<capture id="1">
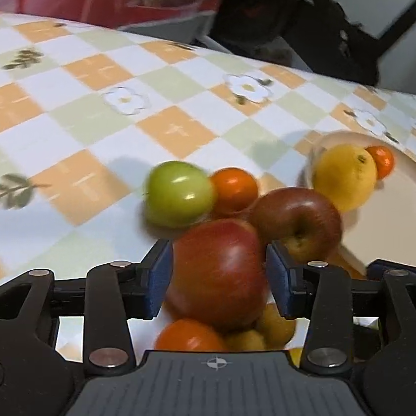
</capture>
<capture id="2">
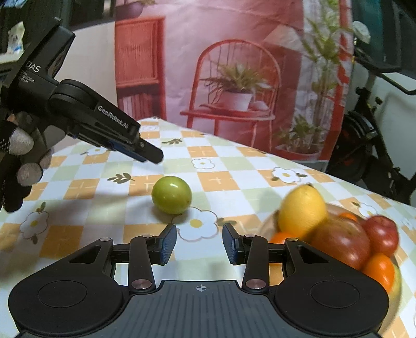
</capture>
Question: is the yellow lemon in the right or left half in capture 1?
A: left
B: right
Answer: B

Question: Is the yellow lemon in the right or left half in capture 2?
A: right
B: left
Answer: A

